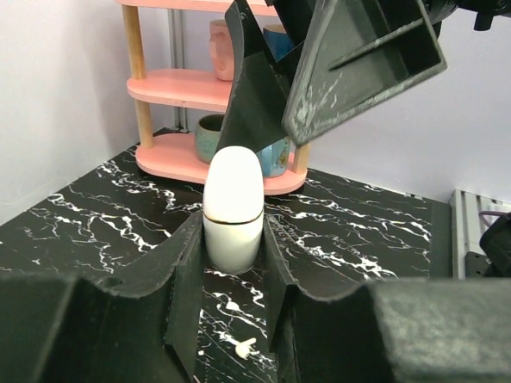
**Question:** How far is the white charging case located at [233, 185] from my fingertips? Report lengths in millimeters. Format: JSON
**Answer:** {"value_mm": 34}

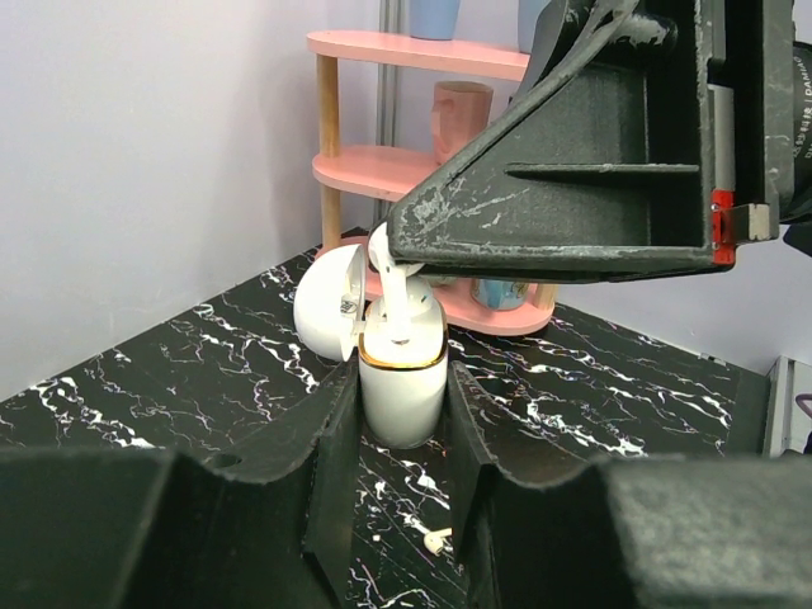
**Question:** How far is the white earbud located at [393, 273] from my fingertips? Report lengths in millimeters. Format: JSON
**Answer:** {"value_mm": 41}

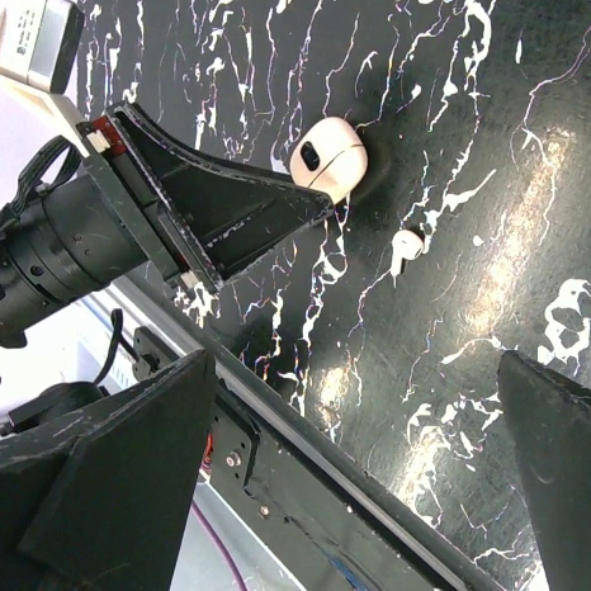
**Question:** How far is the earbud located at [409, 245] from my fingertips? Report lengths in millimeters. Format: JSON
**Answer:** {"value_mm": 153}

